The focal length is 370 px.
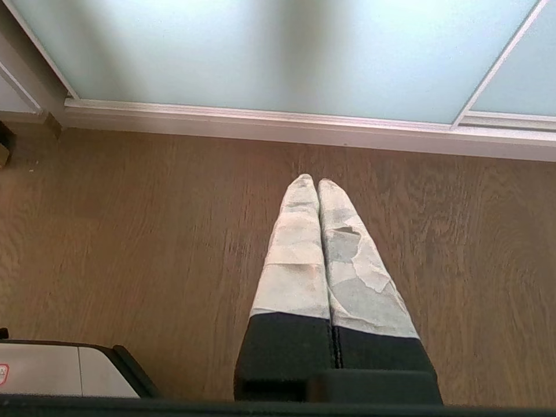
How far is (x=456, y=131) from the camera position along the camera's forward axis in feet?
2.594

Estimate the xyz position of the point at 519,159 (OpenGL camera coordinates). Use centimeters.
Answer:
(56.1, 11.4, -85.1)

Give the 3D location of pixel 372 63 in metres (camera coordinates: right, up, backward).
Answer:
(0.166, 0.253, -0.647)

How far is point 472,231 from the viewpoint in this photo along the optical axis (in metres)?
0.785

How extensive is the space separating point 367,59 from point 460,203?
38.5 centimetres

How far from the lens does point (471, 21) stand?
57.0 centimetres

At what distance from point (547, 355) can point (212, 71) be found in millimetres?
836

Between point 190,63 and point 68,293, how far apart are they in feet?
1.620

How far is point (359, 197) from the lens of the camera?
80.9 centimetres

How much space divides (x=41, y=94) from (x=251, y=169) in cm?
45.6

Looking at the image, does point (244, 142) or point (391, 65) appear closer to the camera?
point (391, 65)

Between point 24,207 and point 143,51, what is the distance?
1.381ft

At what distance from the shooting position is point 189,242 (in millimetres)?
759

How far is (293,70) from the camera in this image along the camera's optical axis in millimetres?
676

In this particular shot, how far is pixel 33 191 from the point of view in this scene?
0.793 metres

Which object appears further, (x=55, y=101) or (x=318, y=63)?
(x=55, y=101)

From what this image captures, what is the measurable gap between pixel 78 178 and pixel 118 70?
256 mm

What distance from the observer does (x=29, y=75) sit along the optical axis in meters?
0.712

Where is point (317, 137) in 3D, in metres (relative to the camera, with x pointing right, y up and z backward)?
(0.090, 0.160, -0.835)

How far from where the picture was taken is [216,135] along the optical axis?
85.1 centimetres

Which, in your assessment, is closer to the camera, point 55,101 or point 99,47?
point 99,47
